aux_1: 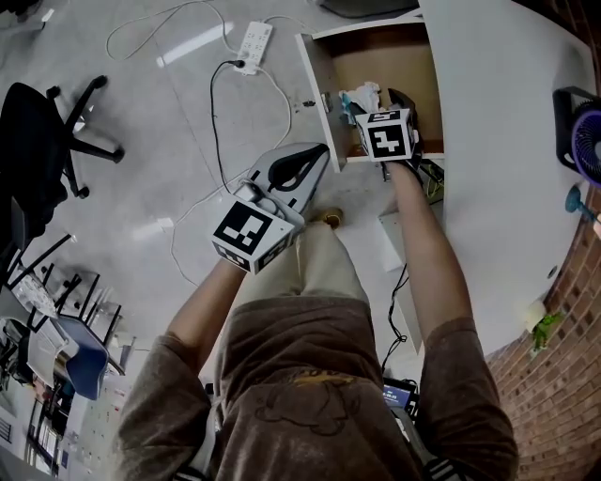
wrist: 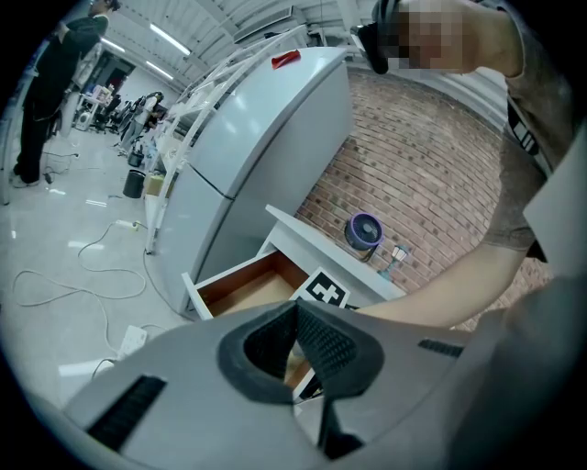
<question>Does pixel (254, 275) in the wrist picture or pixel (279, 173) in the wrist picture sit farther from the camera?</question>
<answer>Pixel (279, 173) in the wrist picture.</answer>
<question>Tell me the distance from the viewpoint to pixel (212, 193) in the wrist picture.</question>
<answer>0.436 metres.</answer>
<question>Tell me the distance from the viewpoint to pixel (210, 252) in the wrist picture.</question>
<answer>0.508 metres.</answer>
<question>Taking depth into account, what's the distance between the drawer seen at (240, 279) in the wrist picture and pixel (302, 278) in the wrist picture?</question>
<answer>0.191 metres.</answer>
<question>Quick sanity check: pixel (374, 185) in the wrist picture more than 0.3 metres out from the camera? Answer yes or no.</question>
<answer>Yes.</answer>
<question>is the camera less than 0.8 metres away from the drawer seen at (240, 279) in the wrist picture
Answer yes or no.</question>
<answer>Yes.</answer>
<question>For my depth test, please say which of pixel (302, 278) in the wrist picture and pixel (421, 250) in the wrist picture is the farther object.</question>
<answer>Pixel (421, 250) in the wrist picture.</answer>
